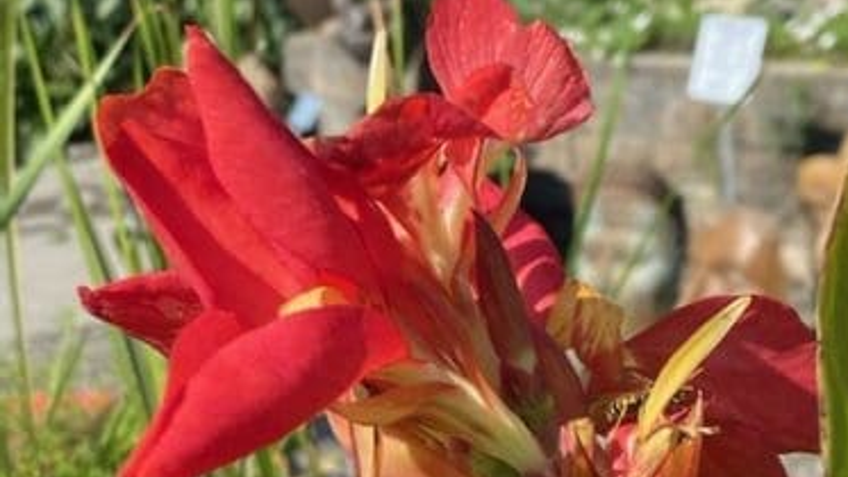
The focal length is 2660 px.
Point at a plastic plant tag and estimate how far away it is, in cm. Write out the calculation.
Pixel: (726, 57)
Opposite edges: (708, 103), (746, 17)
Size in pixels = sqrt((746 - 708)^2 + (103 - 17)^2) = 94 px
Actual size: about 8.5 cm
Distance from the camera = focal length * actual size / size in pixels = 2660 * 8.5 / 94 = 240.5 cm
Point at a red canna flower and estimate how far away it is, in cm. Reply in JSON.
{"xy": [458, 375], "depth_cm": 63.5}
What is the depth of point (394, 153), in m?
0.603
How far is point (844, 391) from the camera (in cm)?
59.4
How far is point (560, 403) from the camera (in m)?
0.640
